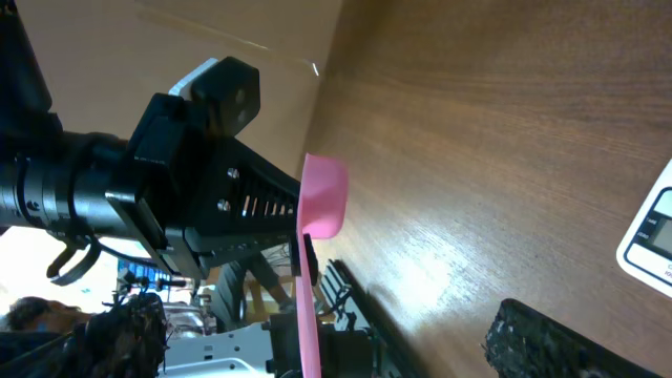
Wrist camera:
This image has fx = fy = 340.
Input: Depth to point (63, 25), please.
Output: The camera is 65.2 cm from point (63, 25).
Input: Of point (286, 55) and point (652, 313), which one is farther from the camera?
Output: Point (286, 55), by depth.
Input: What's the distance to point (306, 240) from the camera position?
Output: 16.4 cm or so.
Input: Range to point (583, 222)?
Output: Its depth is about 27.1 cm.
